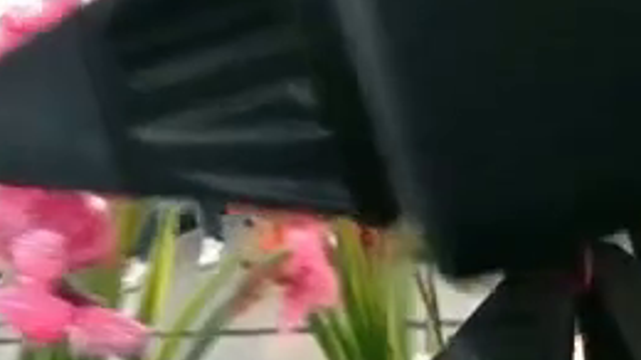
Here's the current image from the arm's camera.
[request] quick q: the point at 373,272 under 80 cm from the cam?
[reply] Yes
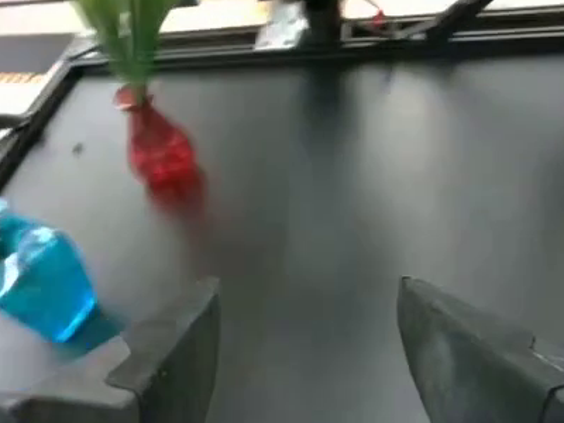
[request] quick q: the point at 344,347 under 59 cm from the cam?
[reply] Yes
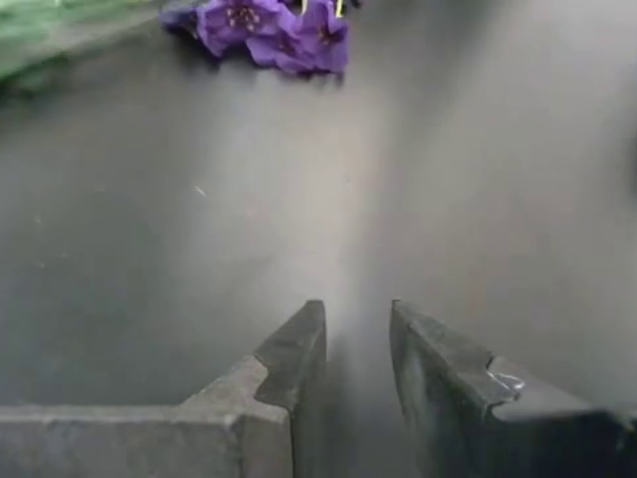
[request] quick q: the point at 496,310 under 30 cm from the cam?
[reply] Yes
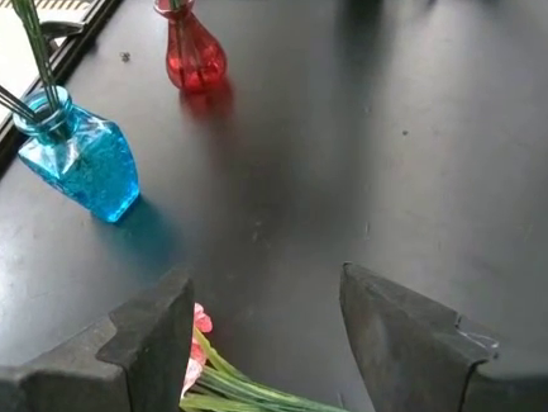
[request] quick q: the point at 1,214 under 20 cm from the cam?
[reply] No
